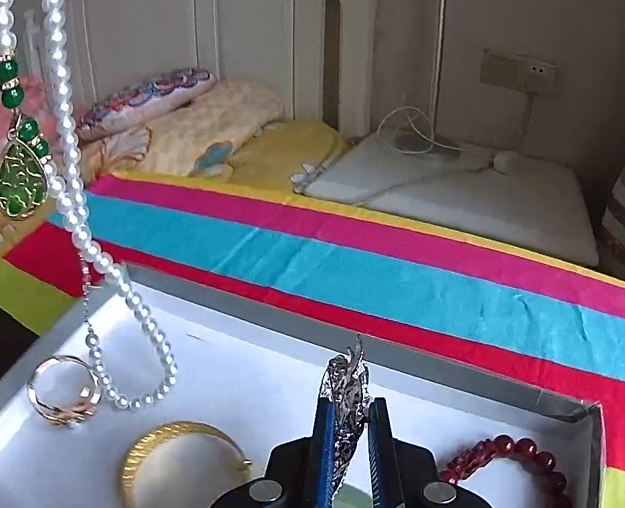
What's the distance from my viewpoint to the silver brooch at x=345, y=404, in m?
Roughly 0.12 m from the viewpoint.
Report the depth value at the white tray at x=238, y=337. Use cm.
It's 23 cm away.
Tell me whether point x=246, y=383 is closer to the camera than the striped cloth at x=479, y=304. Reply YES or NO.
YES
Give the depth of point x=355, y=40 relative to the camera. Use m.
0.89 m from the camera.
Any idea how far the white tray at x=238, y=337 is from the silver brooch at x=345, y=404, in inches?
approx 5 in
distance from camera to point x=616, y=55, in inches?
Approximately 26 in.
